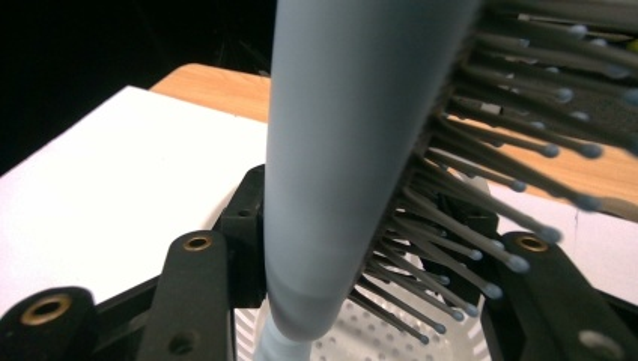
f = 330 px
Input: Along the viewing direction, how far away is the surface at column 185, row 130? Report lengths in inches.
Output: 14.1 inches.
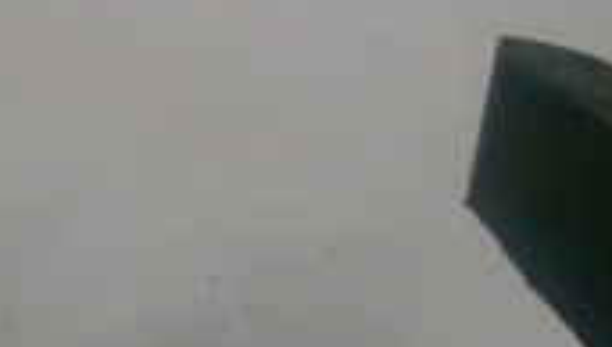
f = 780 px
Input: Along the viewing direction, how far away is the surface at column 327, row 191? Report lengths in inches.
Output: 7.1 inches.
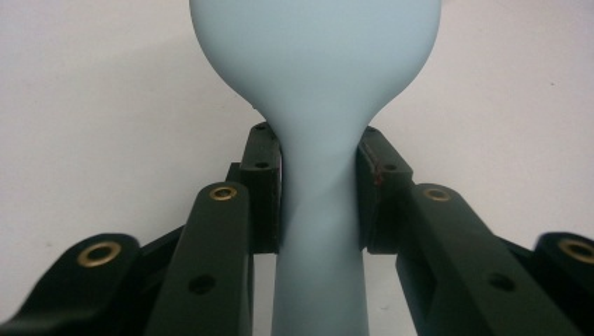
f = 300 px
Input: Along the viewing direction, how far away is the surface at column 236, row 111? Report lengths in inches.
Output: 7.1 inches.
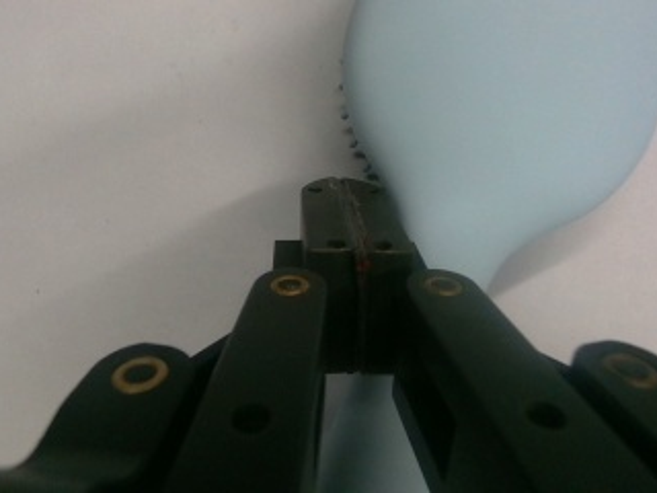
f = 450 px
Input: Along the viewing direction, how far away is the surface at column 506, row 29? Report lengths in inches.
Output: 3.2 inches.
